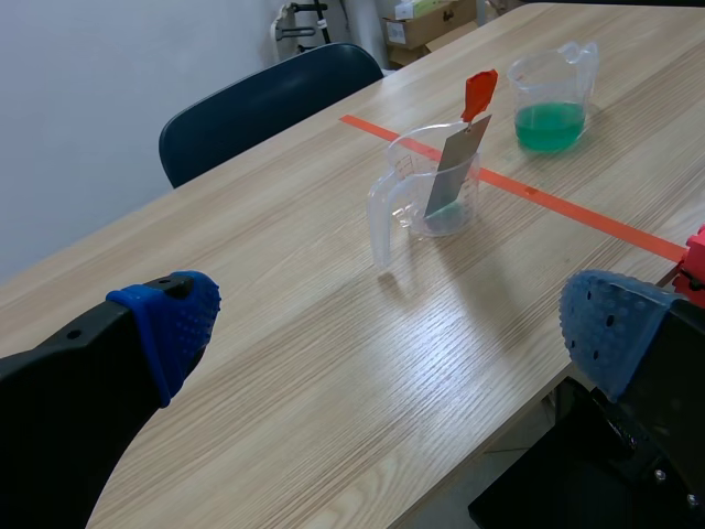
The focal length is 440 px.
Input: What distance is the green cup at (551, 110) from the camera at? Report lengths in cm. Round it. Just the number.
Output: 47
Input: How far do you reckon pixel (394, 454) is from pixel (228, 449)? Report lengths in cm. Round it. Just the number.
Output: 13
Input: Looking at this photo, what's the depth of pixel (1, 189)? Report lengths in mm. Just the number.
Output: 1159
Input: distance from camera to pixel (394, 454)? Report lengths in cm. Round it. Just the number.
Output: 30
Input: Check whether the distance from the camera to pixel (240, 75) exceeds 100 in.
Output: No
